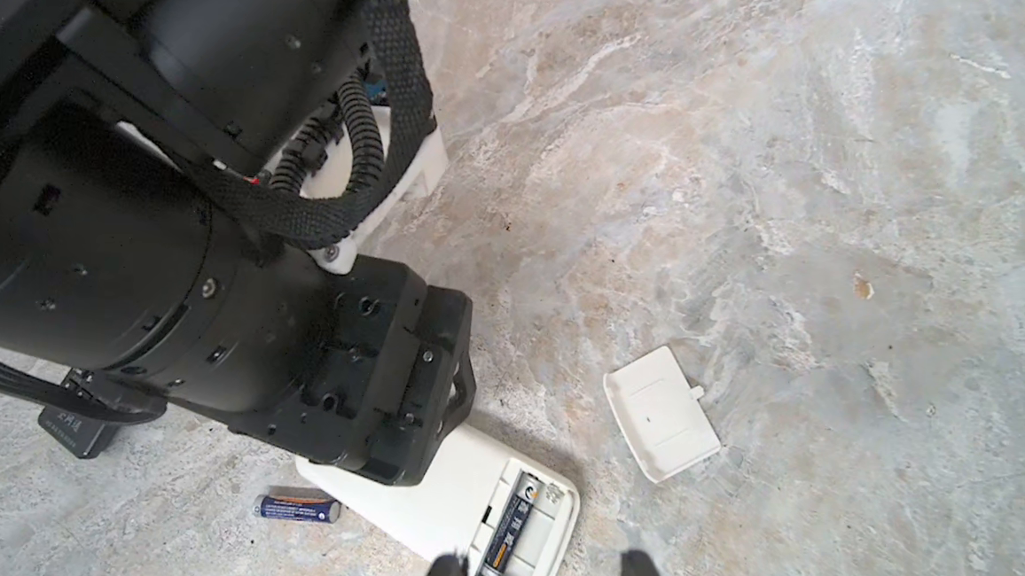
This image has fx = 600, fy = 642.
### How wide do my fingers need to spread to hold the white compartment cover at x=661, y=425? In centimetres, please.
4.0 cm.

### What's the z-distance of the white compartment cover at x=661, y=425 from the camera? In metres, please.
0.268 m.

